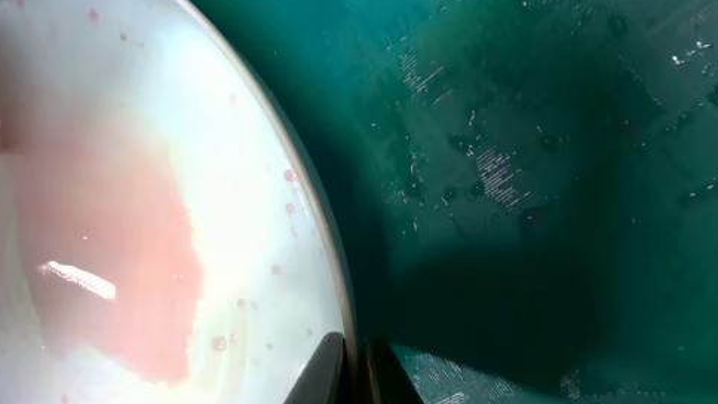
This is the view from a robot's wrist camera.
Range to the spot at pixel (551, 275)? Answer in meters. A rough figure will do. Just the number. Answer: 0.09
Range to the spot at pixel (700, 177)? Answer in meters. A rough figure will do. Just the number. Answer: 0.08
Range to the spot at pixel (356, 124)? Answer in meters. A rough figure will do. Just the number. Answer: 0.10
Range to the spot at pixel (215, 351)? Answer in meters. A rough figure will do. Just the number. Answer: 0.12
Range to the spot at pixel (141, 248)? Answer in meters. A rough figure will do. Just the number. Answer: 0.13
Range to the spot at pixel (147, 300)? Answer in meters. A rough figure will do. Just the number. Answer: 0.13
